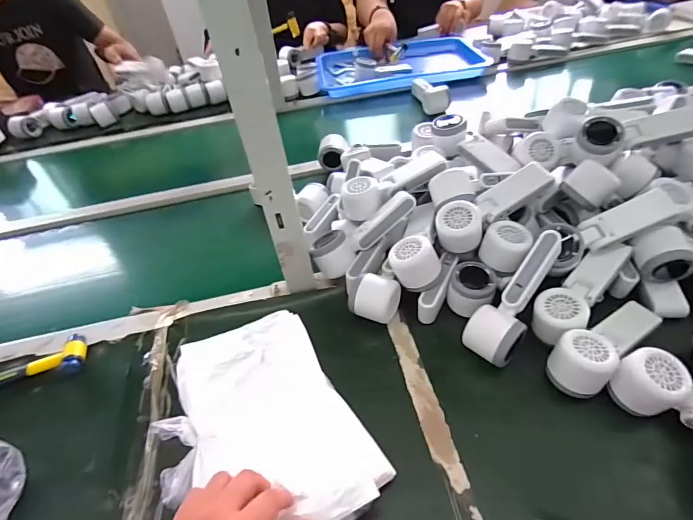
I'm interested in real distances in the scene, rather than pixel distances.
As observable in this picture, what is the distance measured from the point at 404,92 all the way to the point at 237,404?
944mm

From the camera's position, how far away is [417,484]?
40.0 centimetres

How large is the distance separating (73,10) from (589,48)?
1.625 m

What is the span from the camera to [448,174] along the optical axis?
1.876 ft

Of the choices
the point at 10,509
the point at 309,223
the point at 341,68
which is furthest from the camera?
the point at 341,68

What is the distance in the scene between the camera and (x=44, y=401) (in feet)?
1.679

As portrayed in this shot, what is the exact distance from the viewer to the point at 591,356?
422 millimetres

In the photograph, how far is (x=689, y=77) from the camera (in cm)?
104.7

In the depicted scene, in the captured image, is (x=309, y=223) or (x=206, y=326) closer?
(x=206, y=326)

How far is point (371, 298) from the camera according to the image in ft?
1.679

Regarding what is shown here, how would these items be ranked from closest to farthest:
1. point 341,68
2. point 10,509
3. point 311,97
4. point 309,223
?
point 10,509
point 309,223
point 311,97
point 341,68

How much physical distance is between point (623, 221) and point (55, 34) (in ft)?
5.677

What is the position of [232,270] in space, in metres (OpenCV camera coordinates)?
(-0.310, 0.028, 1.096)

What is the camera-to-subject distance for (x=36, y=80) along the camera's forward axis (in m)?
1.380

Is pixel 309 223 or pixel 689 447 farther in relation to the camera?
pixel 309 223

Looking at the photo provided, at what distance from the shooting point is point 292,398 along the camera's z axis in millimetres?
439

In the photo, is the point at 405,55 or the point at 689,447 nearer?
the point at 689,447

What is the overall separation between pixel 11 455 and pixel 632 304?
733 mm

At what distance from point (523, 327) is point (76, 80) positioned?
5.625 ft

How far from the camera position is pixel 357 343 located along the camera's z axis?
51.5cm

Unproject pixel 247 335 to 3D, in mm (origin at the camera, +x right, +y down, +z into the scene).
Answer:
(-116, 89, 477)

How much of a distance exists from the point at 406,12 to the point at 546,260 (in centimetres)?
161.7

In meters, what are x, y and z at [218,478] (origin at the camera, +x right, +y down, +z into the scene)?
(-0.105, 0.179, 0.331)
